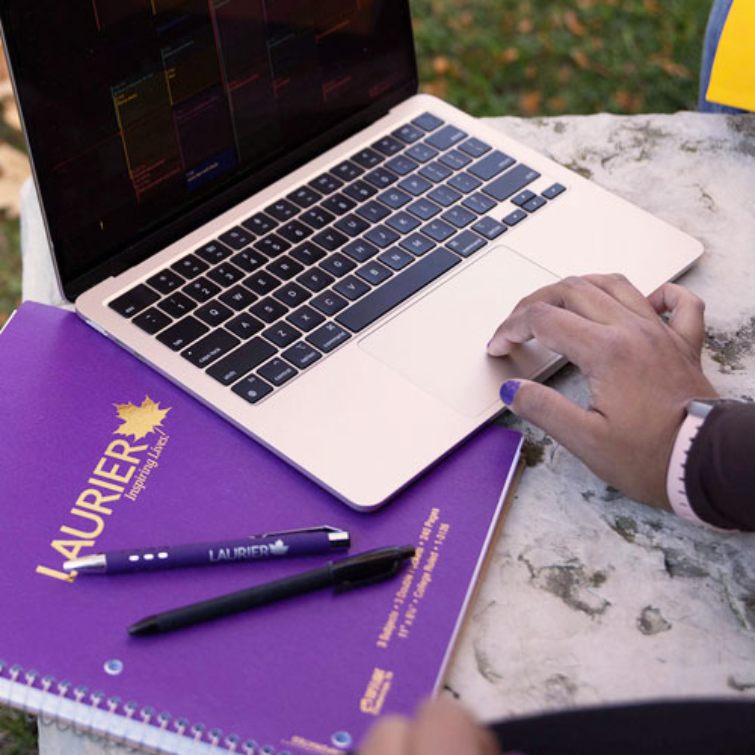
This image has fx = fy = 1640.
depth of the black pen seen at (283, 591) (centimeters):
81
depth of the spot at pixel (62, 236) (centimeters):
90
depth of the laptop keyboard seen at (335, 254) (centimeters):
96
